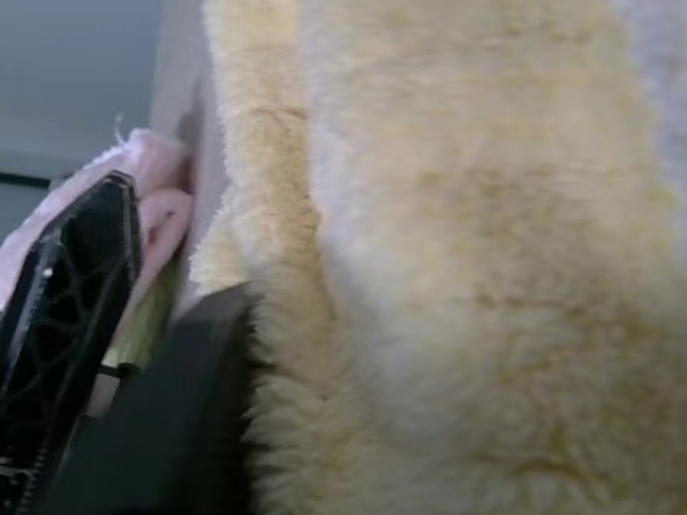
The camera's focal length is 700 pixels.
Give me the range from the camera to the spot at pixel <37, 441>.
20 centimetres from the camera.

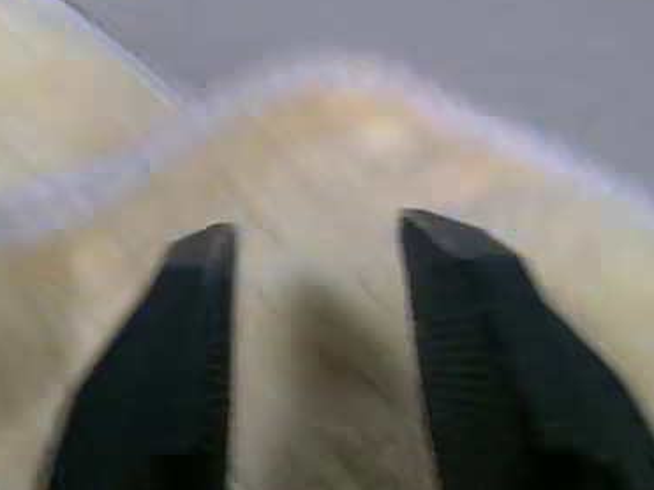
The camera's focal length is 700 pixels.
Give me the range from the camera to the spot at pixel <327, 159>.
16 centimetres from the camera.

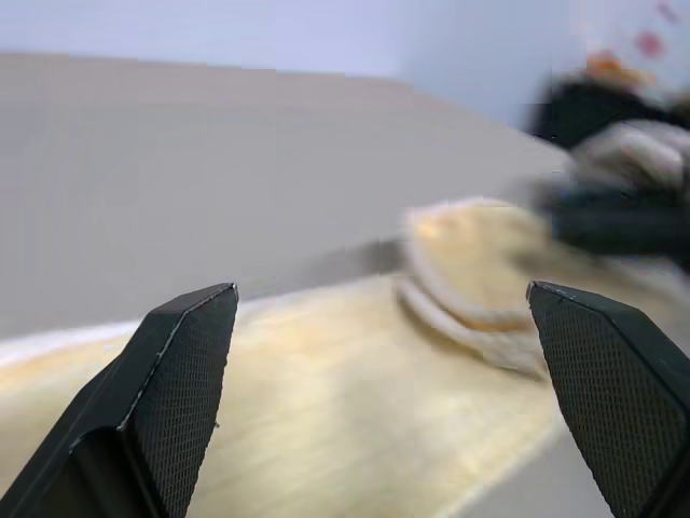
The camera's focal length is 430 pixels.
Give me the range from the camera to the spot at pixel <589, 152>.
39 centimetres from the camera.

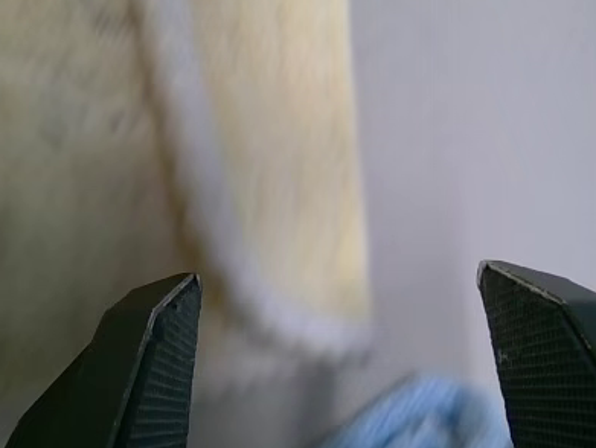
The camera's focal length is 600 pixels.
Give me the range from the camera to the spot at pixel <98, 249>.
9 centimetres from the camera.

